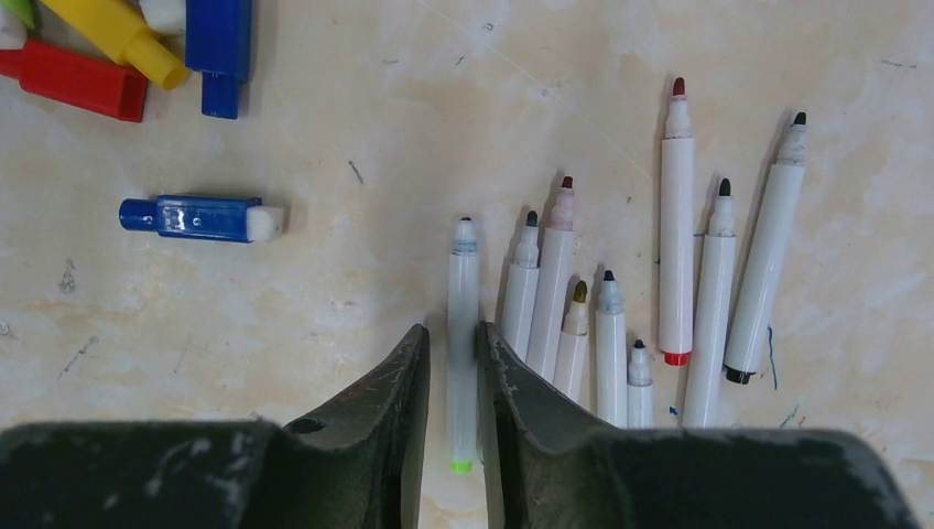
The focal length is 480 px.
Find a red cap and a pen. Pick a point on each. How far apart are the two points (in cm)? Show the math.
Red cap: at (63, 76), depth ≈ 11.8 cm
Pen: at (786, 173), depth ≈ 14.5 cm
Offset in the image plane ≈ 20.0 cm
Depth offset = 14.5 − 11.8 = 2.7 cm
Straight-line distance = √(offset in the image plane² + depth offset²) = √(20.0² + 2.7²) = 20.2 cm
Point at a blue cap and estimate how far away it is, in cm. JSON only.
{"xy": [218, 28], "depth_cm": 11.8}
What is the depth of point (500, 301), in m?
0.152
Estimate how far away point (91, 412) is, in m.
0.149
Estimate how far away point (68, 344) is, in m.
0.144
